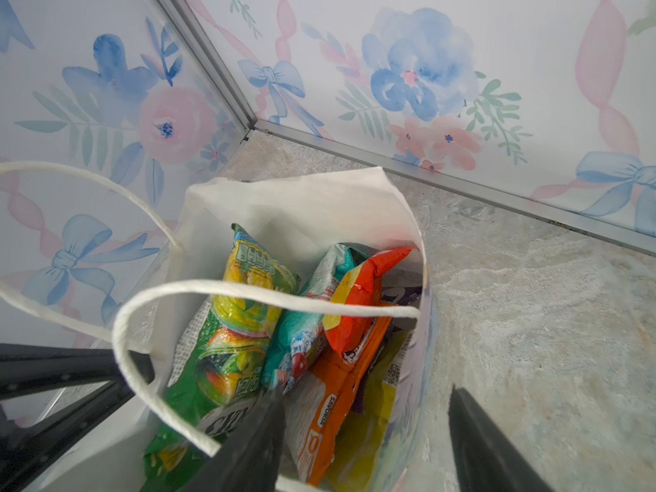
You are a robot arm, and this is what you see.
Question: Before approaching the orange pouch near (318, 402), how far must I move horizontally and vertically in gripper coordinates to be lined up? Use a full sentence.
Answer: Aligning the claw with the orange pouch near (318, 402) in gripper coordinates takes 27 millimetres to the left and 59 millimetres down.

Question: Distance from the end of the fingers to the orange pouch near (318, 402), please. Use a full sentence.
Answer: The gap from the gripper tips to the orange pouch near (318, 402) is around 78 millimetres.

